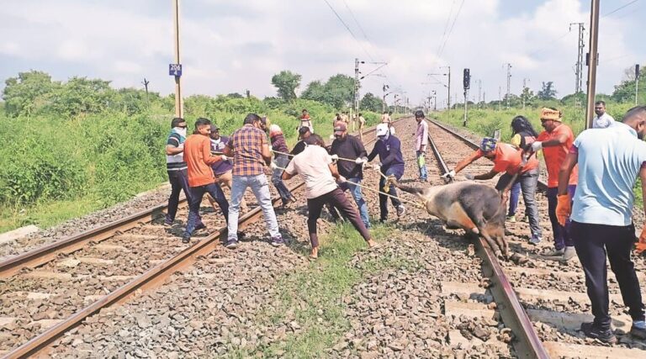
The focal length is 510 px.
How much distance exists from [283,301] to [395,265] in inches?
62.3

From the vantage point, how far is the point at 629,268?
4.30 m

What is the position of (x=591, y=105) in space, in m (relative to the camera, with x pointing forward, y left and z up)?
(12.84, -6.75, 1.86)

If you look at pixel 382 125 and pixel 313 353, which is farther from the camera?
pixel 382 125

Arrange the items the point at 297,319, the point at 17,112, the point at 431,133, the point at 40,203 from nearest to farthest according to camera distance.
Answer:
1. the point at 297,319
2. the point at 40,203
3. the point at 17,112
4. the point at 431,133

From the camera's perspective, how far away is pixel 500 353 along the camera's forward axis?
4184mm

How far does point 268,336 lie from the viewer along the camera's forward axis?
4.62m

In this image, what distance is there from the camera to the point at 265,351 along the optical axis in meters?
4.35

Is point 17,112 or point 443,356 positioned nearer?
point 443,356

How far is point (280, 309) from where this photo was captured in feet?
17.0

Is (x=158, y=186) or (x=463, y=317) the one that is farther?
(x=158, y=186)

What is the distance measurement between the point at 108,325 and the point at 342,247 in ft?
10.8

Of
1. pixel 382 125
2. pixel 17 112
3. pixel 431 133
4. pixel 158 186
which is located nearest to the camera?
pixel 382 125

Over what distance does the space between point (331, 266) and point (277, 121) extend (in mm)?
25738

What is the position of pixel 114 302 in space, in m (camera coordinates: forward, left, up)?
(5.32, 2.17, -1.28)

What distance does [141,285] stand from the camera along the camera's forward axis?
225 inches

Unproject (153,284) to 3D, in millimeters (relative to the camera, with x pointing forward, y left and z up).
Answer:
(5891, 1953, -1212)

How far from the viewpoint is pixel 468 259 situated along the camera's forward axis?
6.49 m

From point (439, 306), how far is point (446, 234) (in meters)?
2.67

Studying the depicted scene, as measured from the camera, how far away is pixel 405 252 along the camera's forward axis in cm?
670

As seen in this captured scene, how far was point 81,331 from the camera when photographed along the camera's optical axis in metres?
4.68

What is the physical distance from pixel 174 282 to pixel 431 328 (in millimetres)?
3065

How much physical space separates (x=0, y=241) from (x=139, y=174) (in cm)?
660
